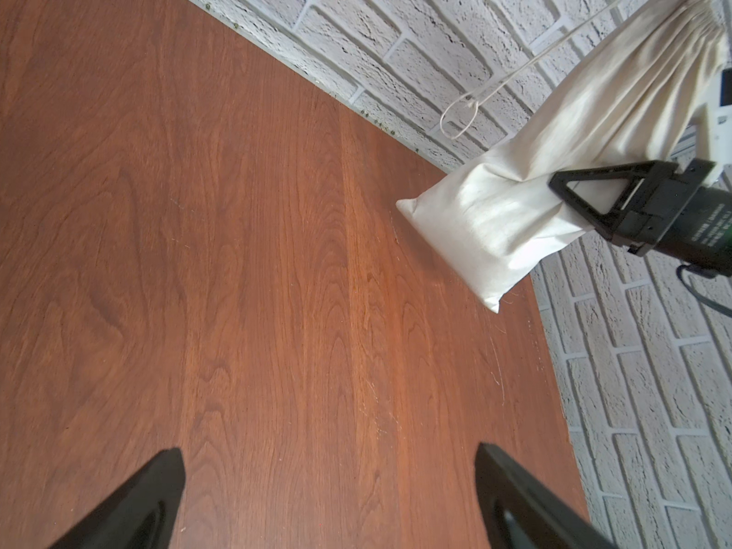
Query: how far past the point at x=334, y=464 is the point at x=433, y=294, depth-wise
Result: 21.1 centimeters
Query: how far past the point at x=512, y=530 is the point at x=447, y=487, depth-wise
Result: 32.1 centimeters
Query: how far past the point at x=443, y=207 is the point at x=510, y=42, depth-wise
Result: 10.9 centimeters
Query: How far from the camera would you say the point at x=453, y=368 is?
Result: 48.7 centimeters
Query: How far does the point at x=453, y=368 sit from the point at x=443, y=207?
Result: 23.5 centimeters
